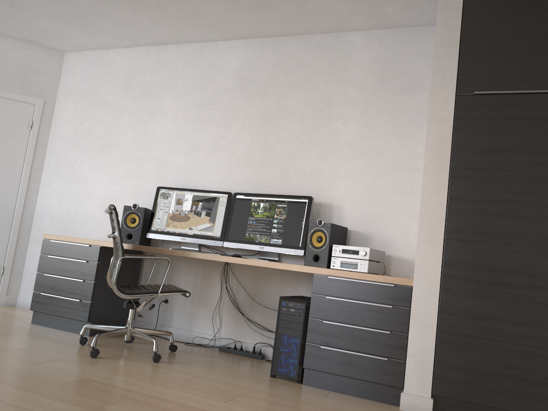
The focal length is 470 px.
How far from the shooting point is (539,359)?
8.31 feet

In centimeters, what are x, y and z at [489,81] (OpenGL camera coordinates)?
(130, 75, -286)

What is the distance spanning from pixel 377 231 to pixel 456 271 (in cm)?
87

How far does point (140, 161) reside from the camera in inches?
176

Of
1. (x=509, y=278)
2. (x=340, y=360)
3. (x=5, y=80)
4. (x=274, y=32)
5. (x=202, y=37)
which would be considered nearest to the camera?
(x=509, y=278)

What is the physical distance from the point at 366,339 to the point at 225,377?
0.91 meters

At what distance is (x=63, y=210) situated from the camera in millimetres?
4737

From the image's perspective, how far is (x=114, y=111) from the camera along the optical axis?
4.71m

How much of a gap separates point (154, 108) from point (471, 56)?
285 centimetres

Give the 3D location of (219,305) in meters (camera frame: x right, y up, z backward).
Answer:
(-0.45, -0.83, -3.93)

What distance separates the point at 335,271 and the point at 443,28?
1.69 m

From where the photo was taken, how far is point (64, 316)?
3.76 metres

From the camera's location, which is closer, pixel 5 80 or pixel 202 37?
pixel 202 37

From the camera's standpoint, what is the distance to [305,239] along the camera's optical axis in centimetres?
355

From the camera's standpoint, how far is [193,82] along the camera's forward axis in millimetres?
4406

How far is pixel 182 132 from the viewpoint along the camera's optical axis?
14.3ft

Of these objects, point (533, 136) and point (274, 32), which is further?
point (274, 32)

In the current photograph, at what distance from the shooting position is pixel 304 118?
393 cm

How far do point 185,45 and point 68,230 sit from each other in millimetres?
2137

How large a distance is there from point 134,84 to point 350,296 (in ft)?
10.1

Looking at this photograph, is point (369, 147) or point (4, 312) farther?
point (4, 312)

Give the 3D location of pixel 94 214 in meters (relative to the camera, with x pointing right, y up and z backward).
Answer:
(-1.73, -0.09, -4.58)

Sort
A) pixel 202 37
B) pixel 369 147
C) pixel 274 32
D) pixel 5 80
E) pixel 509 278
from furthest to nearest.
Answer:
pixel 5 80
pixel 202 37
pixel 274 32
pixel 369 147
pixel 509 278
